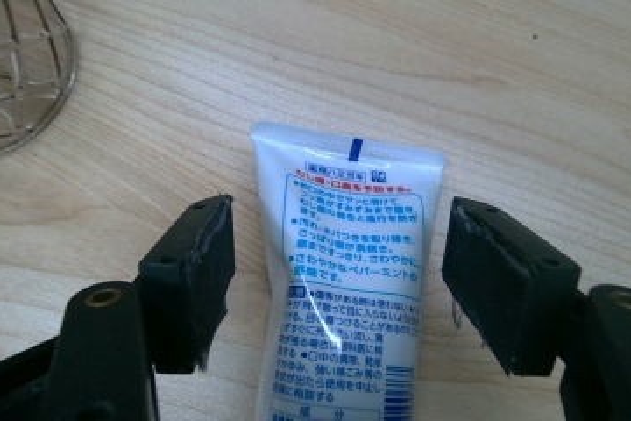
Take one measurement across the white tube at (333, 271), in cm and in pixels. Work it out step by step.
Physical size ≈ 4.2 cm
Edges: (269, 271), (423, 271)
Apparent size = 423 - 269 = 154 px
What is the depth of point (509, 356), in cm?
7.4
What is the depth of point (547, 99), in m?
0.134
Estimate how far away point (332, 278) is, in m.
0.094
